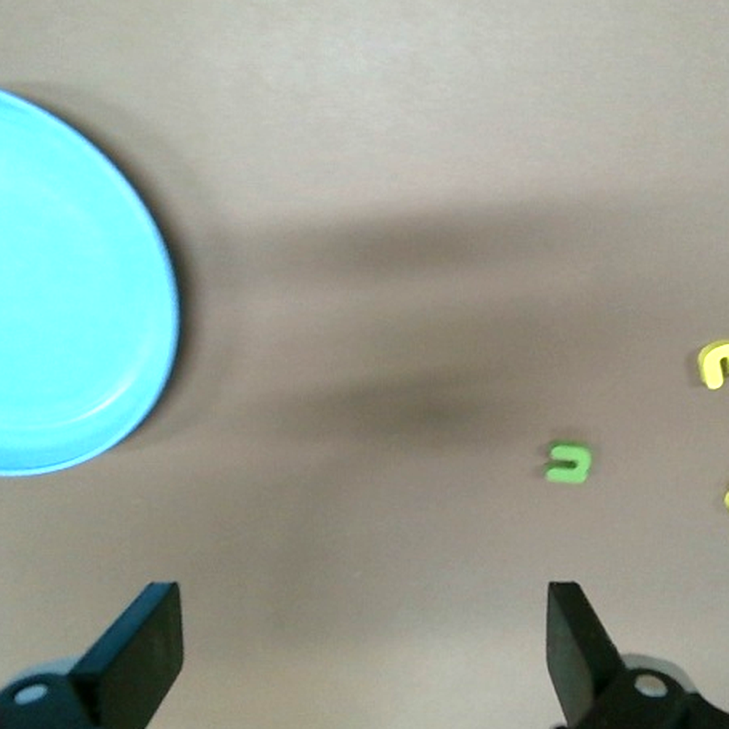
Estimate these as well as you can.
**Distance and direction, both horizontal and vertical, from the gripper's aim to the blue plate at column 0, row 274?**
left by 198 millimetres and up by 93 millimetres

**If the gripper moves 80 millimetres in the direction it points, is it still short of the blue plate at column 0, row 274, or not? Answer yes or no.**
yes

